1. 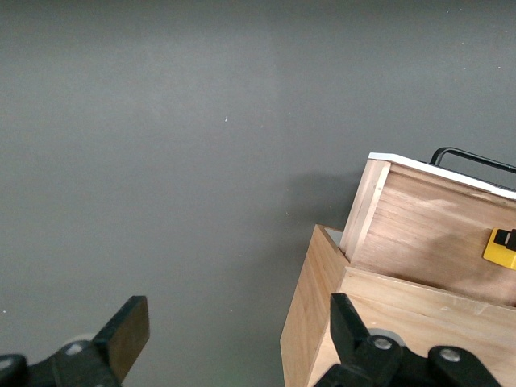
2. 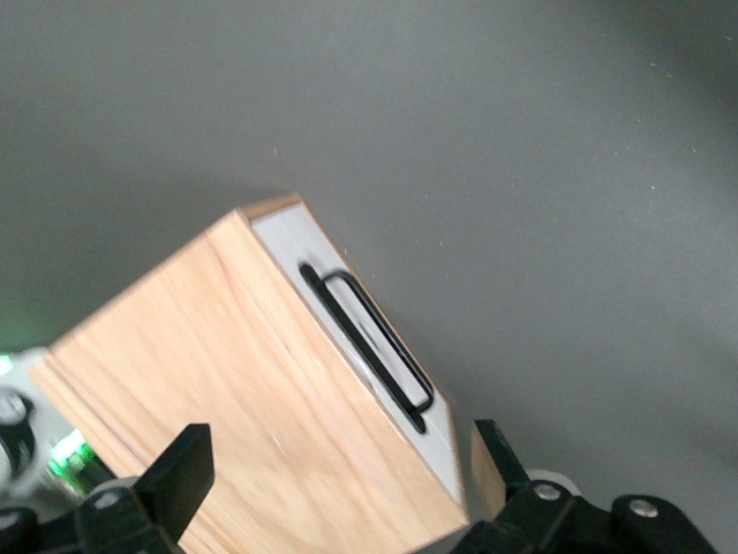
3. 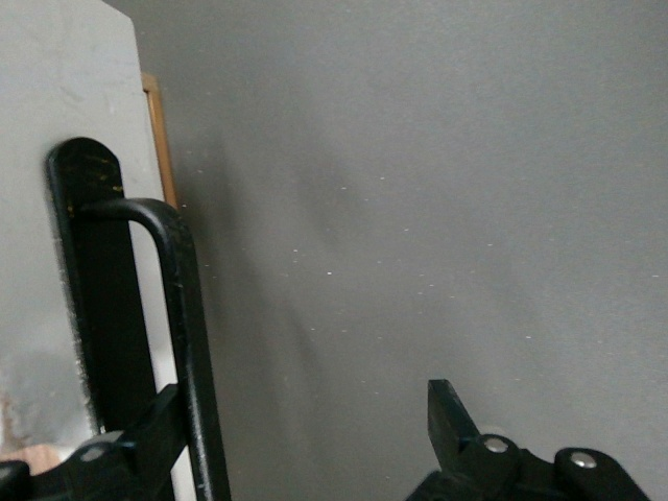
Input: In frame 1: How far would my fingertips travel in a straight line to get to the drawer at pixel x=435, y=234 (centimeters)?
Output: around 41.1 centimetres
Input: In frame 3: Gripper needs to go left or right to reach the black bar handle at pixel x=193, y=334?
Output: left
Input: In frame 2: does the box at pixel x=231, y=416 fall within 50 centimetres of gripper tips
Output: yes
